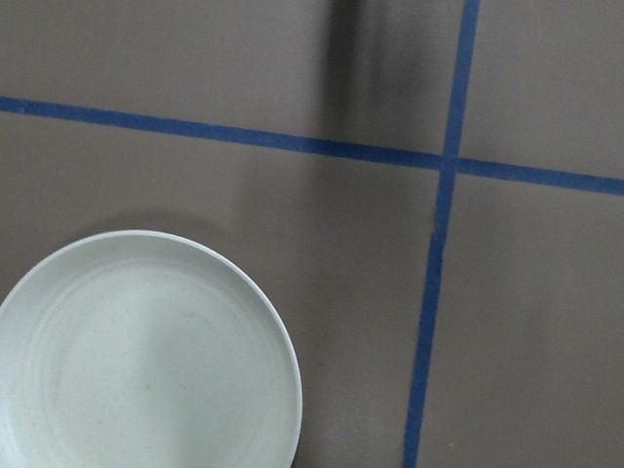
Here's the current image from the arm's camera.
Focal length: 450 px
point (526, 409) z distance from camera (centimetres) = 28.6
viewer distance to point (285, 275) (centimetres) = 29.7
range to point (102, 185) (centimetres) = 30.4
estimated depth of point (472, 96) (centimetres) = 29.1
depth reading for point (60, 202) (centimetres) = 30.5
point (175, 301) depth value (centimetres) = 29.7
point (395, 163) distance to camera (centimetres) = 29.3
distance from point (102, 185) to point (395, 163) (centimetres) = 19.6
